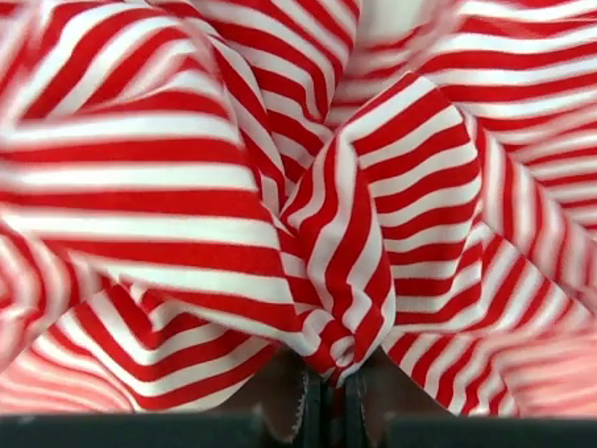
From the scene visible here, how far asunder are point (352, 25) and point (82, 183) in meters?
0.090

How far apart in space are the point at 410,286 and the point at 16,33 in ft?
0.442

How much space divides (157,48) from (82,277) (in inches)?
2.61

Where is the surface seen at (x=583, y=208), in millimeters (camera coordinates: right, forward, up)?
(101, 176, 5)

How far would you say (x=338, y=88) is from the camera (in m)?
0.169

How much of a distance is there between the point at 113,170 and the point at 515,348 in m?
0.135

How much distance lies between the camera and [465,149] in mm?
147

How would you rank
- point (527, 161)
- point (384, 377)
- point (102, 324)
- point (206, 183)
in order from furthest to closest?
point (527, 161) > point (102, 324) > point (206, 183) > point (384, 377)

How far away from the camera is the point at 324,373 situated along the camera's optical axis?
0.331ft

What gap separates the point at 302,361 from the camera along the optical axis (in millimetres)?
103

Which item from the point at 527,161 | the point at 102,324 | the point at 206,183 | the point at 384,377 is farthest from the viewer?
the point at 527,161

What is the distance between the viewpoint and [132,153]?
0.399 ft

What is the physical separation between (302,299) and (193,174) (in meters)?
0.037

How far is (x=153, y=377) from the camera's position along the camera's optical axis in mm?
130

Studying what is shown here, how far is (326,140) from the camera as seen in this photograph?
6.27 inches

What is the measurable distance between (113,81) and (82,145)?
0.021m

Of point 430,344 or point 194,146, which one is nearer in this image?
point 194,146

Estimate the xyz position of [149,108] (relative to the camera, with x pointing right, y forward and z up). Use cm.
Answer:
(-3.4, 12.3, 2.6)

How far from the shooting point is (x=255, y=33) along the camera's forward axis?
0.155 m

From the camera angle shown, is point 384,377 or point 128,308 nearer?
point 384,377

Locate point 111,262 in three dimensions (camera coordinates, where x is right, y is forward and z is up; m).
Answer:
(-0.043, 0.123, -0.009)

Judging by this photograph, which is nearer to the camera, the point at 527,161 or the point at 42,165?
the point at 42,165

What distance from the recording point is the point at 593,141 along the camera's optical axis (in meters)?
0.167
